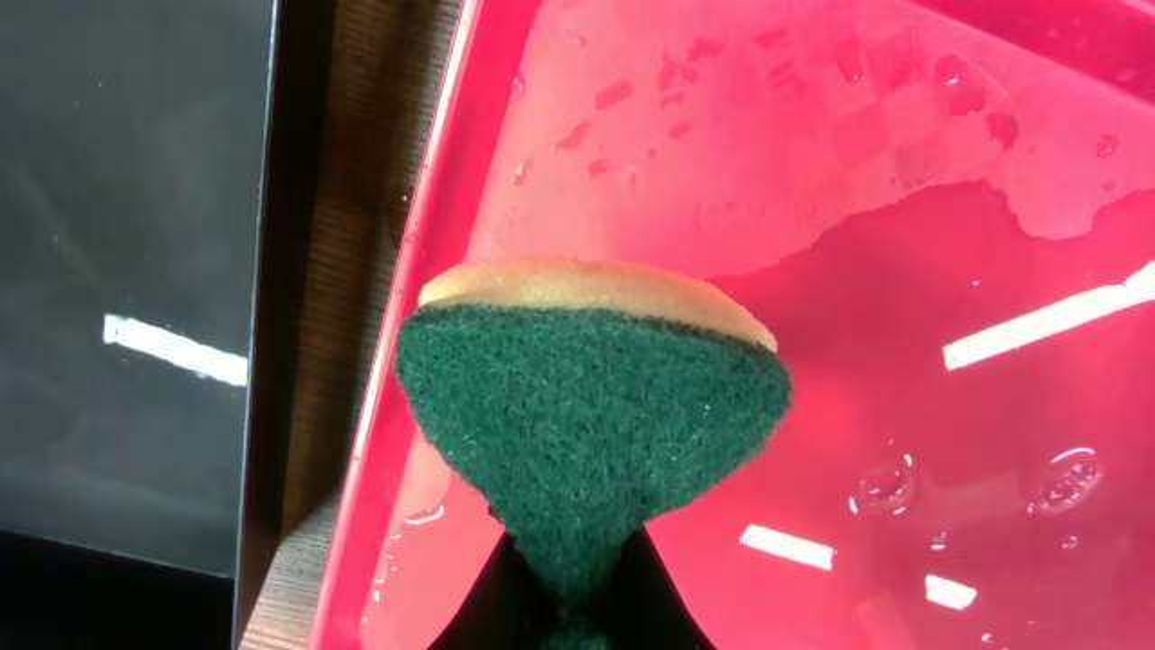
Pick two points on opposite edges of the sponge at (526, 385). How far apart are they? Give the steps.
Real size ≈ 4.4 cm
Endpoints: (422, 305), (681, 506)
Apparent size = √((681 - 422)² + (506 - 305)²) = 328 px
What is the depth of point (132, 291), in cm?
16.2
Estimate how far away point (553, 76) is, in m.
0.139
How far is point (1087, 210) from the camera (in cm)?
14.8
